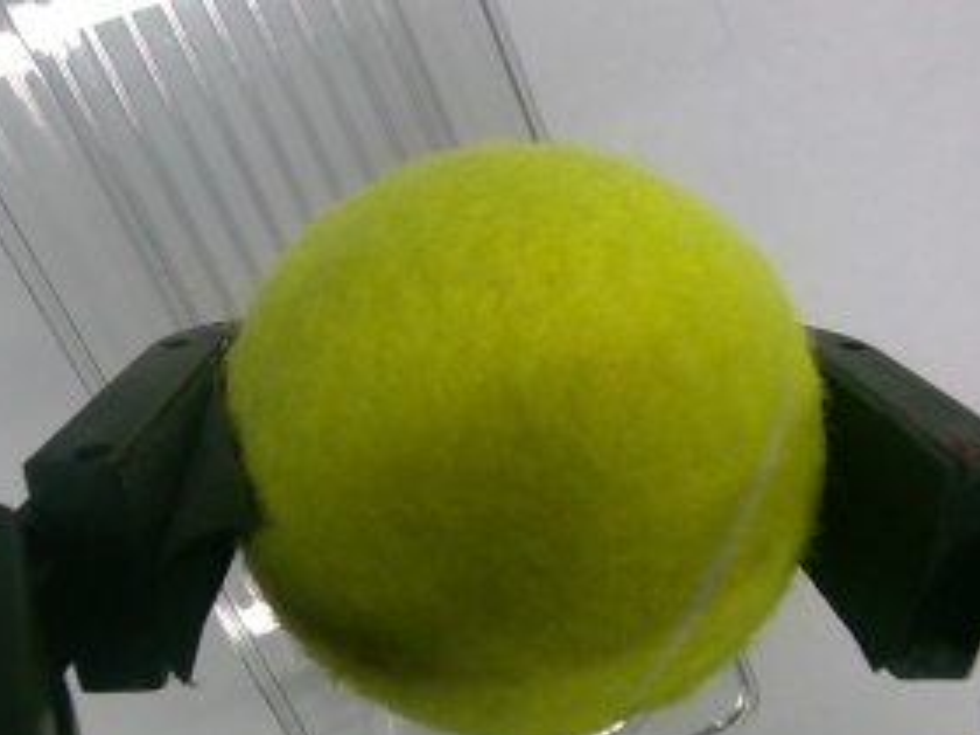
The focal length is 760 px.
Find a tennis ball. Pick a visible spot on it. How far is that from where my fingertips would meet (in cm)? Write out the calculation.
Where the fingertips would meet: at (506, 387), depth ≈ 10.8 cm
Tennis ball: at (526, 393), depth ≈ 7.5 cm
Ahead = object depth - fingertip depth = 7.5 - 10.8 = -3.3 cm
Right of the fingertips ≈ 0.1 cm
Down from the fingertips ≈ 0.2 cm
Total distance = √(ahead² + right² + down²) = √((-3.3)² + 0.1² + 0.2²) = 3.3 cm
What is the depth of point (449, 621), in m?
0.082
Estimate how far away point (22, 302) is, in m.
0.194
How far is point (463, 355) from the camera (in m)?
0.076
